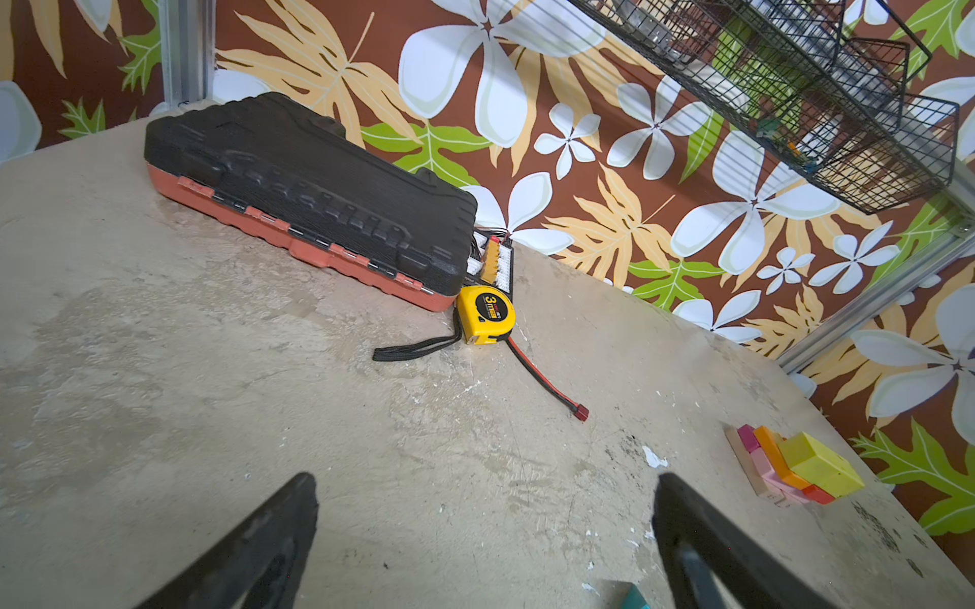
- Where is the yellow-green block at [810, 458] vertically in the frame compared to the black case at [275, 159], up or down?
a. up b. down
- b.
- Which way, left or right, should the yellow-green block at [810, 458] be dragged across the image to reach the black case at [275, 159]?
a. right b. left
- b.
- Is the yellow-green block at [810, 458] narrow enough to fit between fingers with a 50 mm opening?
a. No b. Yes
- b.
